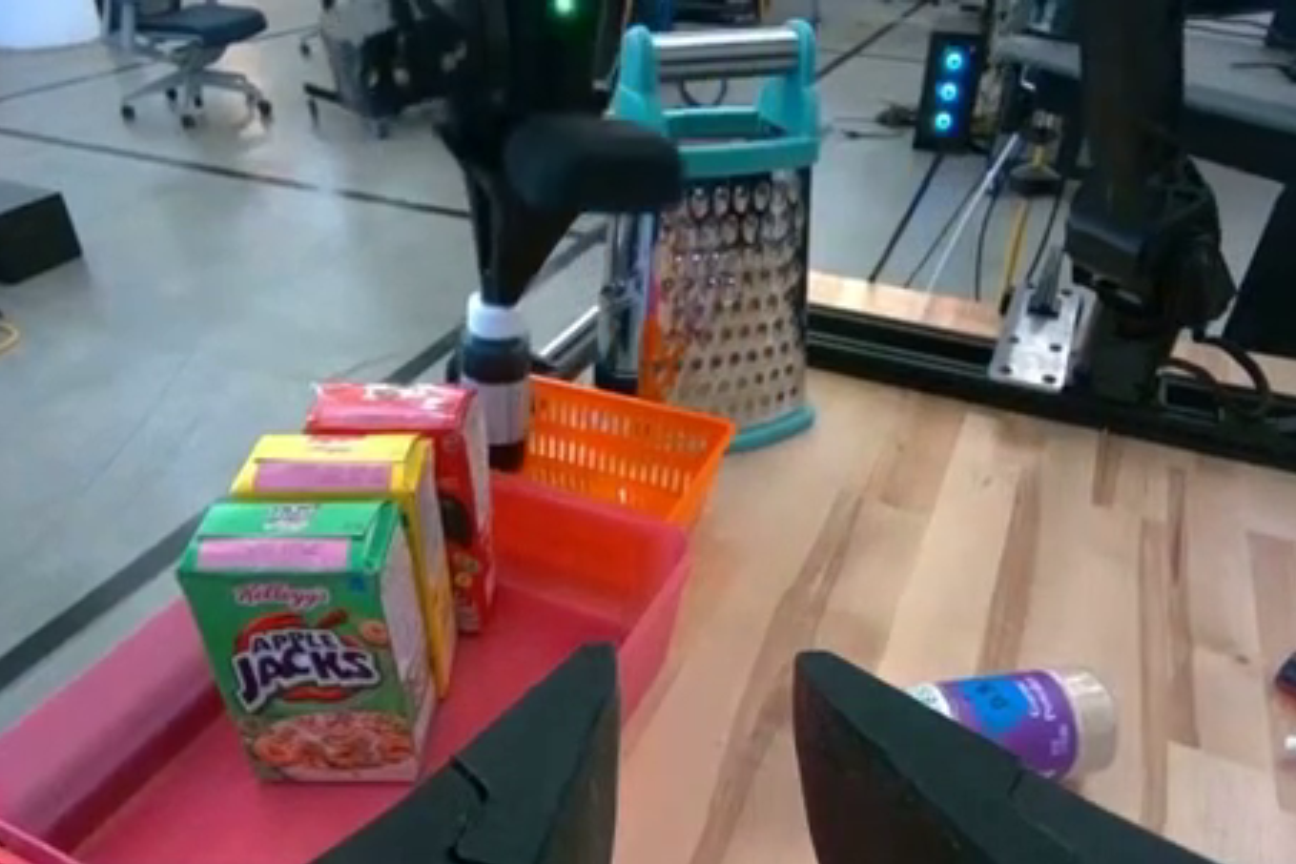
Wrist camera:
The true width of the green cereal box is 8.1 cm.
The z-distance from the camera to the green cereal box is 33.0 cm.
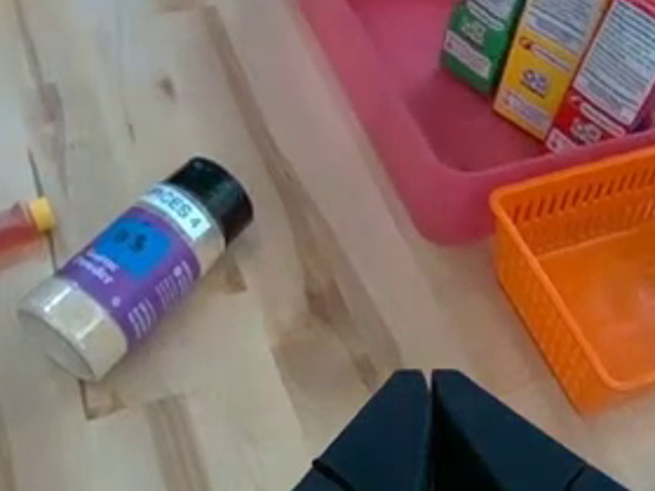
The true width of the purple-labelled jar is 4.4 cm.
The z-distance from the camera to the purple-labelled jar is 31.7 cm.
